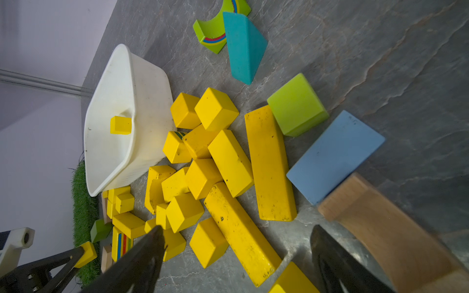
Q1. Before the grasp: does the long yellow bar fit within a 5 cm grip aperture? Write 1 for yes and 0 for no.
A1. 1

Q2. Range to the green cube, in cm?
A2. 11.4 cm

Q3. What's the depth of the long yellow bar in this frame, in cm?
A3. 15.7 cm

